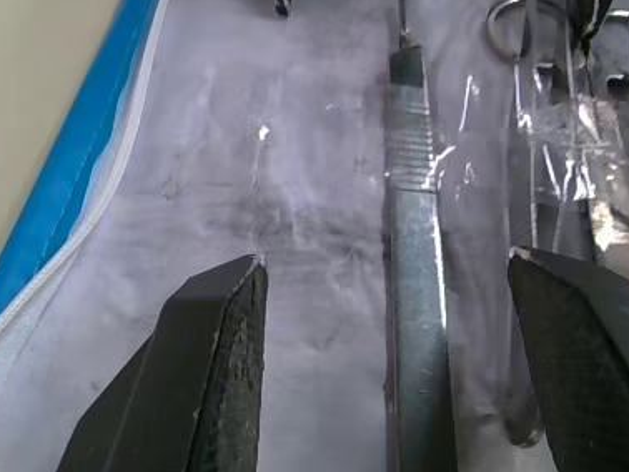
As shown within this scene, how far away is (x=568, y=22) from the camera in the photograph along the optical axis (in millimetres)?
155

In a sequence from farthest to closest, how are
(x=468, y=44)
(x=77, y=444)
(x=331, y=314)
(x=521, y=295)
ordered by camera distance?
1. (x=468, y=44)
2. (x=331, y=314)
3. (x=521, y=295)
4. (x=77, y=444)

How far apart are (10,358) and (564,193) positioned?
4.19 inches

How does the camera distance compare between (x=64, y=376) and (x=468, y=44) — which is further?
(x=468, y=44)

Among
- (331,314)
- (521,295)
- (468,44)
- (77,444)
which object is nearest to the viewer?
(77,444)

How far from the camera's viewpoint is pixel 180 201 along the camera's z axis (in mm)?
131

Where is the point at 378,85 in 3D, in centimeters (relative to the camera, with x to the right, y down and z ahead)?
(1.5, -3.4, 14.7)

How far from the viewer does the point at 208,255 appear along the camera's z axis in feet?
0.407

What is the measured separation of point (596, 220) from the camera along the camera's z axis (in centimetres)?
12.6

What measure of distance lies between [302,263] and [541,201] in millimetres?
49

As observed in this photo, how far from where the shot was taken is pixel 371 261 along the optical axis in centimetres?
12.3

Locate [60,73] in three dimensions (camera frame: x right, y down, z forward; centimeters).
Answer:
(-5.9, -3.8, 15.2)

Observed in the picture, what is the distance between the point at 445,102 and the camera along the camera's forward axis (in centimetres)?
14.3

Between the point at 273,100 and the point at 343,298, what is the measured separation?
0.167 ft

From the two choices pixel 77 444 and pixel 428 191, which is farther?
pixel 428 191

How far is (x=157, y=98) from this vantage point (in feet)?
0.479

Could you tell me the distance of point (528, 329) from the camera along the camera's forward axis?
92 mm

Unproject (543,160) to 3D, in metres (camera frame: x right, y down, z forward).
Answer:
(0.047, -0.016, 0.134)

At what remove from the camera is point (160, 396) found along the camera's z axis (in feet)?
0.208

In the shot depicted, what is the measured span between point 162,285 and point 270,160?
3.5 centimetres

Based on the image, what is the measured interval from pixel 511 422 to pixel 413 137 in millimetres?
62

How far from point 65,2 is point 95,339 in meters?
0.099

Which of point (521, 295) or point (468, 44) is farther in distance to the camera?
point (468, 44)
